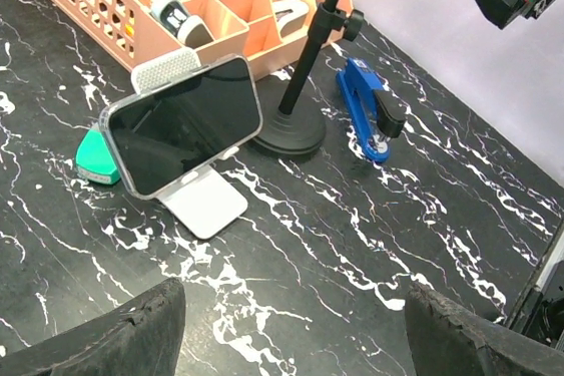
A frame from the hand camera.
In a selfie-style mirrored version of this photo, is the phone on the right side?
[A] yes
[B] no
[A] yes
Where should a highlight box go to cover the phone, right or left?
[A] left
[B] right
[A] left
